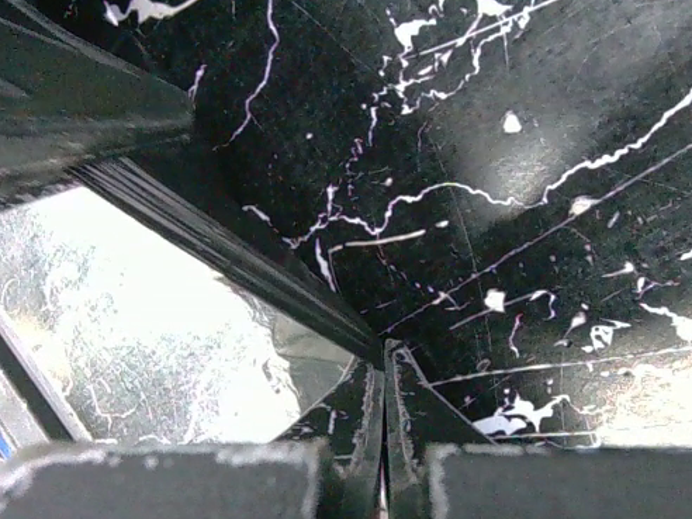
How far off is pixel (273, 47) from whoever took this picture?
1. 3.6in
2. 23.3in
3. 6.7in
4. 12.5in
3
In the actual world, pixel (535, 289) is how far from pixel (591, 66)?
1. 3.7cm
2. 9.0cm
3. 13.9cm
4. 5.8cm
4
